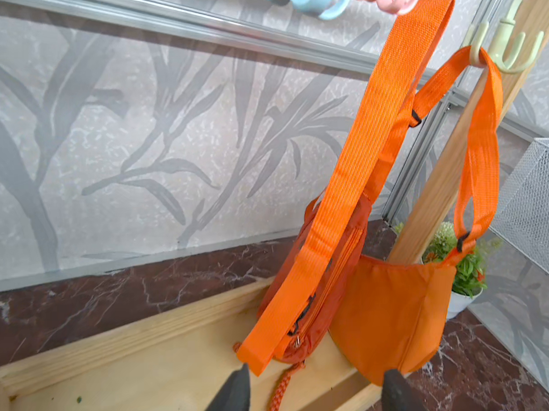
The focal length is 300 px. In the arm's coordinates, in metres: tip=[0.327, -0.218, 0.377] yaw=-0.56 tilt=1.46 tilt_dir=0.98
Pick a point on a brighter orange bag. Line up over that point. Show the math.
Brighter orange bag: pixel (391, 313)
Where the gripper would land: below the picture
Error right in the picture ~ 0.177 m
Error up in the picture ~ 0.242 m
Picture right, in the arm's axes = (cos(yaw), sin(yaw)) = (cos(-0.56), sin(-0.56)) = (0.847, -0.531)
Picture up, in the arm's axes = (-sin(yaw), cos(yaw)) = (0.531, 0.847)
Move = error right * picture right + error up * picture up = 0.177 * (0.847, -0.531) + 0.242 * (0.531, 0.847) = (0.278, 0.111) m
Target = tip + move = (0.327, -0.218) + (0.278, 0.111) = (0.605, -0.107) m
Length of the move = sqrt(0.278**2 + 0.111**2) = 0.299 m
Lined up already (within 0.02 m)? 0.299 >= 0.02, so no
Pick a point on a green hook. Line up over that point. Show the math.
Green hook: pixel (504, 47)
Where the gripper would land: below the picture
Error right in the picture ~ 0.174 m
Error up in the picture ~ 0.305 m
Picture right, in the arm's axes = (cos(yaw), sin(yaw)) = (cos(-0.56), sin(-0.56)) = (0.847, -0.531)
Picture up, in the arm's axes = (-sin(yaw), cos(yaw)) = (0.531, 0.847)
Move = error right * picture right + error up * picture up = 0.174 * (0.847, -0.531) + 0.305 * (0.531, 0.847) = (0.309, 0.166) m
Target = tip + move = (0.327, -0.218) + (0.309, 0.166) = (0.636, -0.052) m
Length of the move = sqrt(0.309**2 + 0.166**2) = 0.351 m
Lined up already (within 0.02 m)? 0.351 >= 0.02, so no
